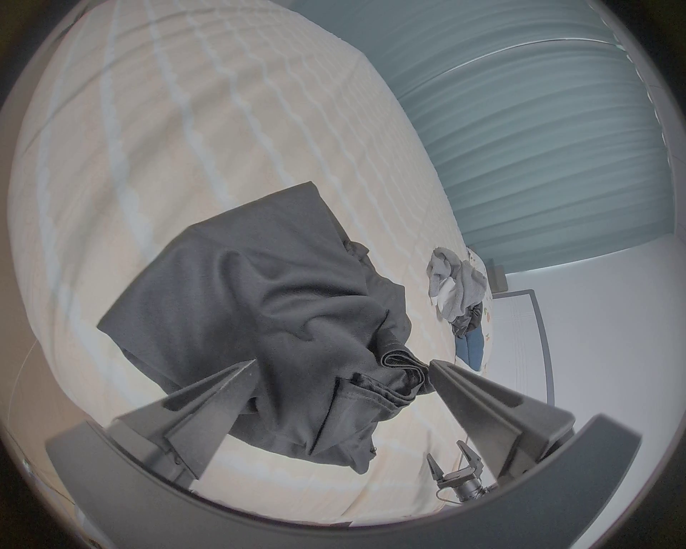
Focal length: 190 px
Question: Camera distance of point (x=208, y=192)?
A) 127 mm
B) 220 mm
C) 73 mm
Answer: A) 127 mm

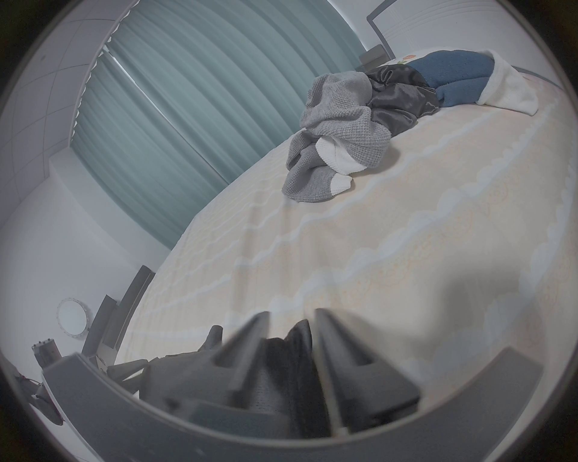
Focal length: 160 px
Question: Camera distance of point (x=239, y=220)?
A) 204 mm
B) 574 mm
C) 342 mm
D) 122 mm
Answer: C) 342 mm

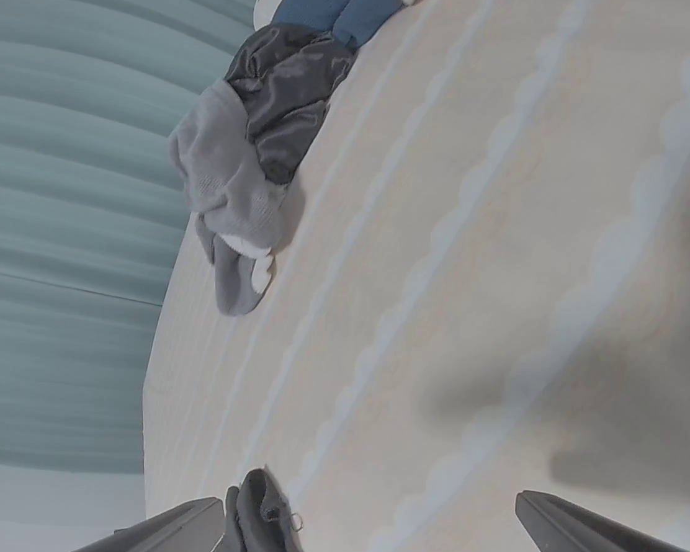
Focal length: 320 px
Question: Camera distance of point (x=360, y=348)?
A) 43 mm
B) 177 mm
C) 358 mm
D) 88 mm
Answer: B) 177 mm

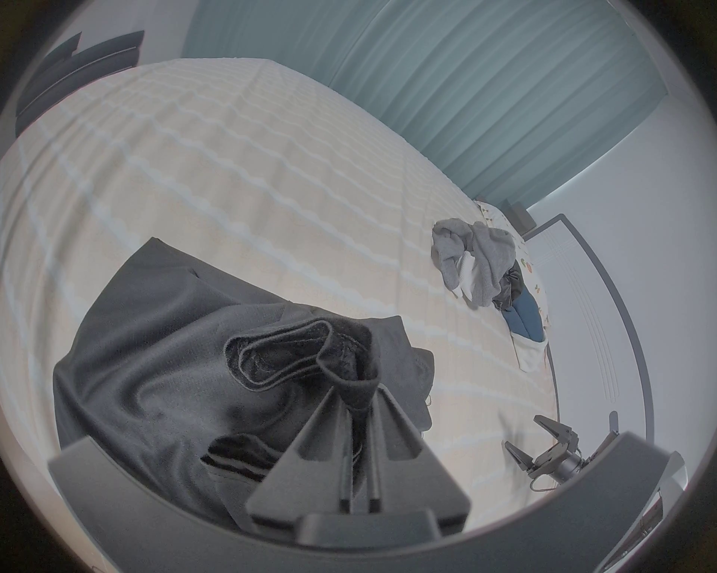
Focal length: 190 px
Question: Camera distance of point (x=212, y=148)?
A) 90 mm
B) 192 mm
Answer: B) 192 mm

